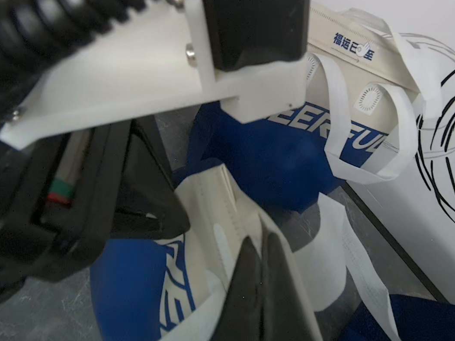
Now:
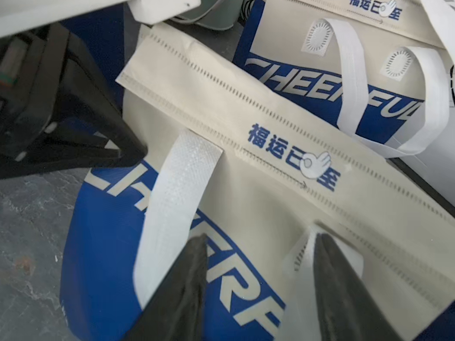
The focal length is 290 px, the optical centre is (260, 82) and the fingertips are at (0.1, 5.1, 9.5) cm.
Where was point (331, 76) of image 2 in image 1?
[311, 107]
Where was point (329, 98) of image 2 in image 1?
[308, 128]
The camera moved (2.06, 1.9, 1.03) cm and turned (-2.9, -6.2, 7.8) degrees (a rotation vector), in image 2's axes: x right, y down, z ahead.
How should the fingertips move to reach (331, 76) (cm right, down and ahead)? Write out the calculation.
In image 1: (311, 107)
Lens distortion: small, but non-square pixels can throw off triangulation
Depth ≈ 28.1 cm
Right of the camera = (x − centre x) × depth / focal length = (331 − 260) × 28.1 / 290 = 6.9 cm
Down from the camera = (y − centre y) × depth / focal length = (76 − 82) × 28.1 / 290 = -0.6 cm
From the fingertips = (right, down, depth) − fingertips = (6.9, -0.6, 28.1) − (0.1, 5.1, 9.5) = (6.8, -5.7, 18.6) cm
If I closed now, would that point be between the fingertips? no
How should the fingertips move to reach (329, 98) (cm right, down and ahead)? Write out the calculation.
In image 1: (308, 128)
Lens distortion: small, but non-square pixels can throw off triangulation
Depth ≈ 29.6 cm
Right of the camera = (x − centre x) × depth / focal length = (329 − 260) × 29.6 / 290 = 7.0 cm
Down from the camera = (y − centre y) × depth / focal length = (98 − 82) × 29.6 / 290 = 1.6 cm
From the fingertips = (right, down, depth) − fingertips = (7.0, 1.6, 29.6) − (0.1, 5.1, 9.5) = (6.9, -3.5, 20.1) cm
If I closed now, would that point be between the fingertips? no
